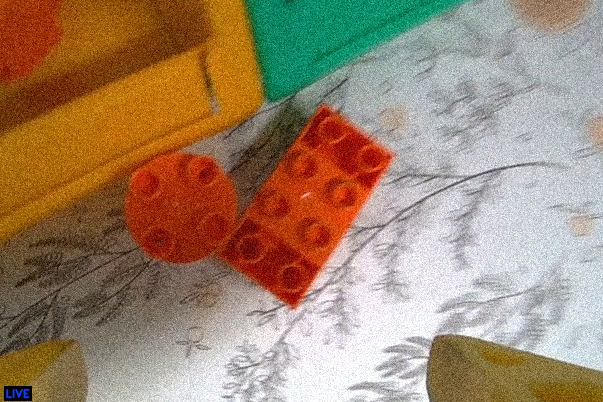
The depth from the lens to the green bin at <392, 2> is 152 mm.
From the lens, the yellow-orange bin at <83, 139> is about 132 mm away.
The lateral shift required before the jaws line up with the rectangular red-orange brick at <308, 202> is 18 mm right.
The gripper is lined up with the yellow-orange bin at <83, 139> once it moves 47 mm left and 25 mm up.
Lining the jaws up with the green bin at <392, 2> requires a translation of 44 mm right and 57 mm up.
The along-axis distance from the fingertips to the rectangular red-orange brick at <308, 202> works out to 72 mm.
